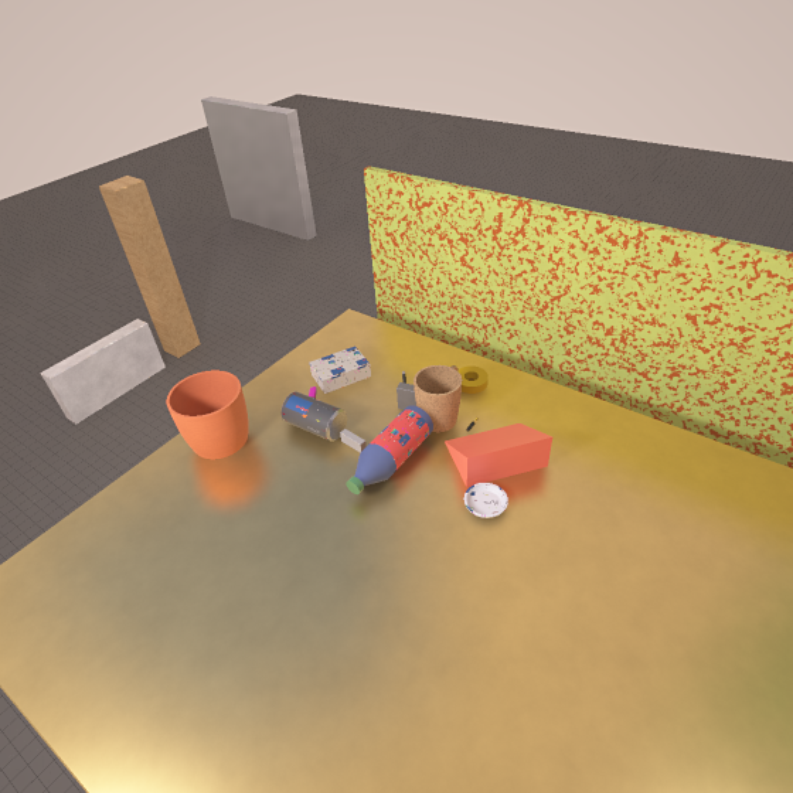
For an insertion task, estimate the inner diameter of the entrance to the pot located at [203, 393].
approx. 12.7 cm
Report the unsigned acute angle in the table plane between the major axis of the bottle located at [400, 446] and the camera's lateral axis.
approx. 54 deg
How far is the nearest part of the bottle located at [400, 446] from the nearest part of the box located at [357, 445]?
approx. 2.6 cm
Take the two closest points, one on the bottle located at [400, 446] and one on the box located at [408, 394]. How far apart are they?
approx. 4.5 cm
